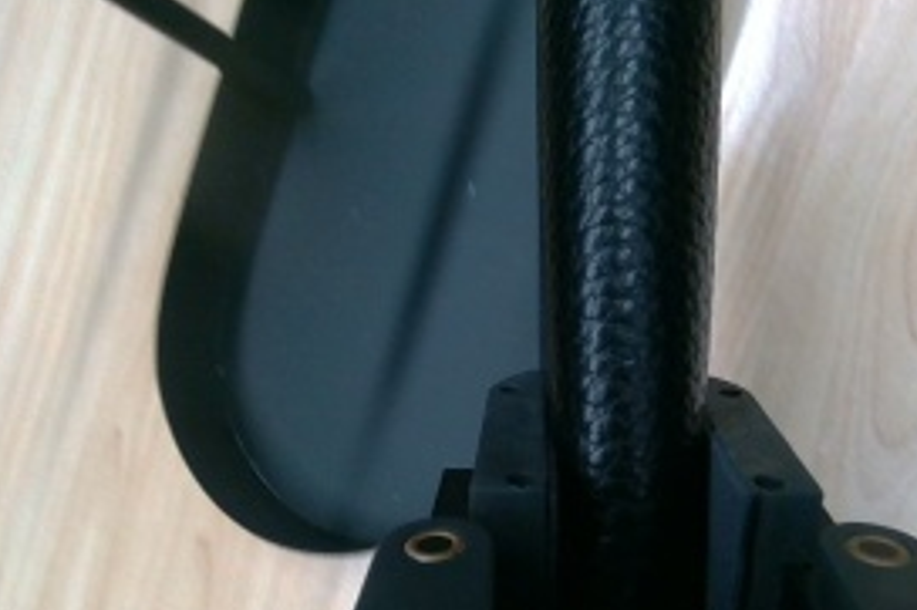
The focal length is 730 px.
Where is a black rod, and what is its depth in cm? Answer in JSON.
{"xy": [625, 203], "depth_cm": 8.5}
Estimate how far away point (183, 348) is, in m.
0.270
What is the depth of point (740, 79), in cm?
22.4
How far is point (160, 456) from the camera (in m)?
0.302
